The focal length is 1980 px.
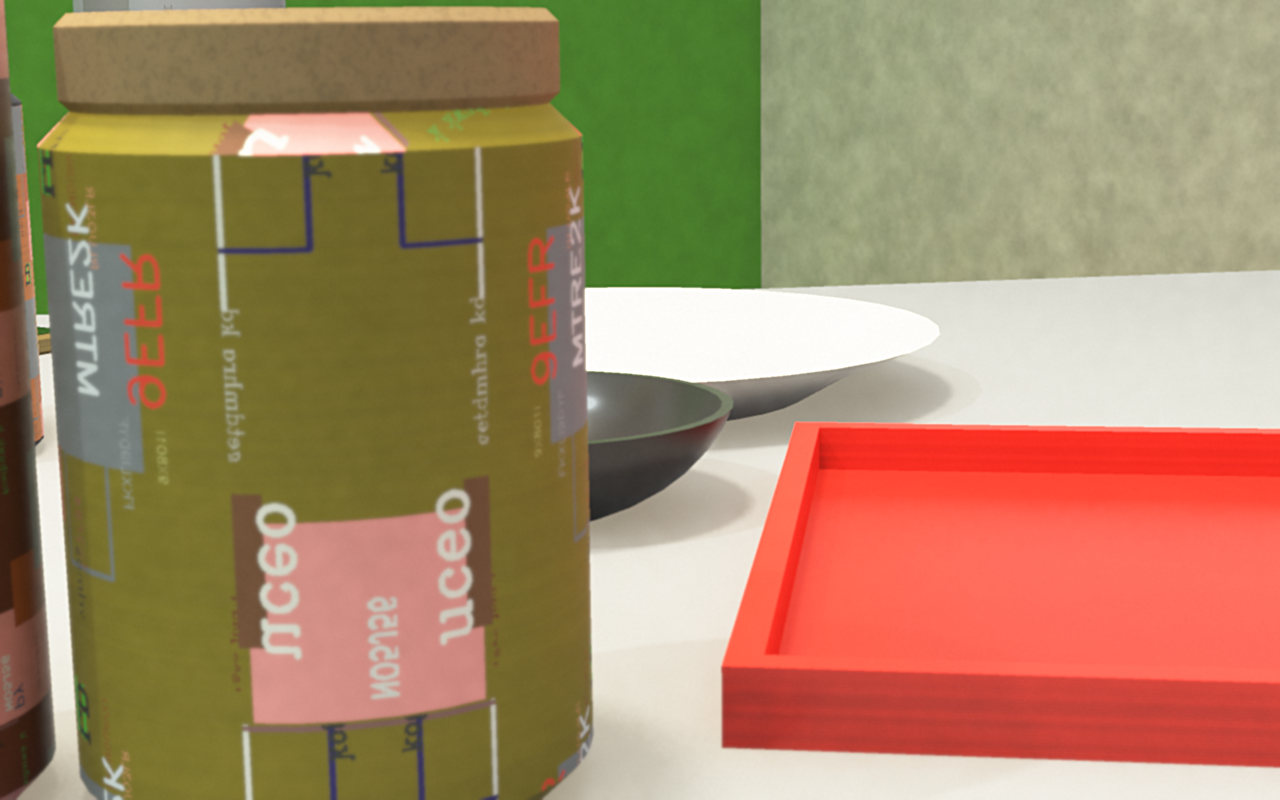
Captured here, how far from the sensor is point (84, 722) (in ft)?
1.025

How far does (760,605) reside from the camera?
38.1 cm

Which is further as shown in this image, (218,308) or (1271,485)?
(1271,485)

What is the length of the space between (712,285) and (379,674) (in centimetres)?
364.1

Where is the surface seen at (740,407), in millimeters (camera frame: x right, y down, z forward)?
(32, 2, 631)

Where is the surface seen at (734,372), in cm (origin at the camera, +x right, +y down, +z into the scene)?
(3.4, -1.0, 71.0)

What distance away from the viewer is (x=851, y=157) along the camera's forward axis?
370.4 centimetres

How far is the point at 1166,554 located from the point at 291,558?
245 millimetres

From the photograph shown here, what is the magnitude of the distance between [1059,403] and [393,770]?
41.4cm

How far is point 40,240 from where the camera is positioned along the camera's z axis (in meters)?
3.178

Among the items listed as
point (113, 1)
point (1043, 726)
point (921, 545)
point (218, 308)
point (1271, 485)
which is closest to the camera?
point (218, 308)

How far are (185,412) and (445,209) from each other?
0.155ft

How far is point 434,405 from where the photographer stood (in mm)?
288

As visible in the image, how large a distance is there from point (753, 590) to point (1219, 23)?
2763 millimetres

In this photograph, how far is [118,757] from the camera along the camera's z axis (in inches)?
11.97

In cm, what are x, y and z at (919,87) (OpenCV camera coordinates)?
(49.7, -55.6, 352.5)

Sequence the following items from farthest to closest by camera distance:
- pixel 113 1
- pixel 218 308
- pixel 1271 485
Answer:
pixel 113 1 → pixel 1271 485 → pixel 218 308

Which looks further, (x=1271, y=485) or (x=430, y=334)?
(x=1271, y=485)

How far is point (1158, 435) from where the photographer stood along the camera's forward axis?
0.540 m

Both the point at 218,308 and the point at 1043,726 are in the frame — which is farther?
the point at 1043,726

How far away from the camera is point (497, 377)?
0.967 ft

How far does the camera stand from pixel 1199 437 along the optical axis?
53.9 centimetres

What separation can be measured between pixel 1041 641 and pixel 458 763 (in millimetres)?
144
